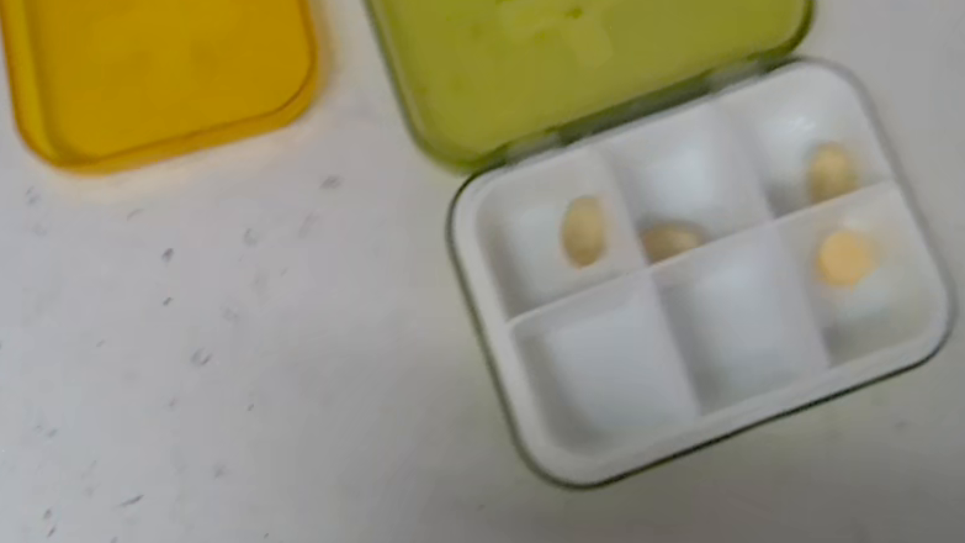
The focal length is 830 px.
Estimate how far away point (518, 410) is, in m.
0.17
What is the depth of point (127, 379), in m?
0.19
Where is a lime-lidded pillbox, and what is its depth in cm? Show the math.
Location: (645, 130)
Edge pixels: (455, 198), (823, 64)
Size in pixels = √((823 - 455)² + (198 - 64)²) = 392 px
Real size ≈ 9.0 cm
Depth = focal length · real size / size in pixels = 830 · 9.0 / 392 = 19.1 cm
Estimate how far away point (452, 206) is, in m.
0.19
